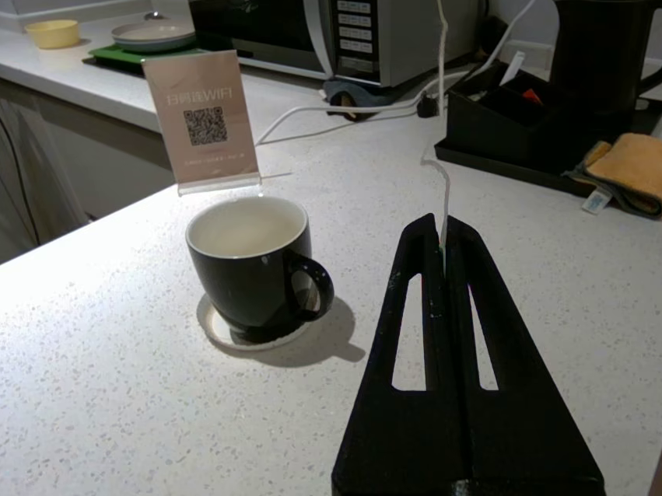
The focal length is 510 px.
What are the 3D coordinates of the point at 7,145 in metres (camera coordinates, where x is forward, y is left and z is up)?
(1.506, 0.879, 0.280)

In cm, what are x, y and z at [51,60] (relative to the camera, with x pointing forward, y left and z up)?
(123.7, 62.6, 42.6)

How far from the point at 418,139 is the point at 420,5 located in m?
0.271

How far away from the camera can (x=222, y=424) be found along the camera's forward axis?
363 mm

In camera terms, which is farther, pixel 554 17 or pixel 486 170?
pixel 554 17

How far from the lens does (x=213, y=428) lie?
362 mm

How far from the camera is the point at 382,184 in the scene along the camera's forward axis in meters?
0.629

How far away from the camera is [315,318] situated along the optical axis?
39.3 centimetres

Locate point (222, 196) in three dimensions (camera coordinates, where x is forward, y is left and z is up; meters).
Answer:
(0.634, 0.129, 0.062)

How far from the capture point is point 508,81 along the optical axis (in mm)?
686

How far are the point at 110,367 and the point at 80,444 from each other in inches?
2.70

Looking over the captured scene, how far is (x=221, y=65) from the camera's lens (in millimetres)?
584

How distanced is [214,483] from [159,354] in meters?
0.132

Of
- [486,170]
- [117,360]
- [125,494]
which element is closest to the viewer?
[125,494]

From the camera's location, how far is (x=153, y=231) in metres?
0.581

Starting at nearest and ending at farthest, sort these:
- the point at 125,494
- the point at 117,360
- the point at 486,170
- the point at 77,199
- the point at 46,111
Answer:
the point at 125,494 < the point at 117,360 < the point at 486,170 < the point at 46,111 < the point at 77,199

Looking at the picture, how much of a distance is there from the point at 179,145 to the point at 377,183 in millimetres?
240

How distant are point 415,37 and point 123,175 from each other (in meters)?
0.694

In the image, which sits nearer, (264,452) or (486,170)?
(264,452)

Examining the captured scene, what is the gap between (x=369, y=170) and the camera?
663mm

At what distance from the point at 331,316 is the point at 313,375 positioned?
0.066 metres

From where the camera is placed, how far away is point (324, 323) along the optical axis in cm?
43.6

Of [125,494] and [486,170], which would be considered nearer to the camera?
[125,494]
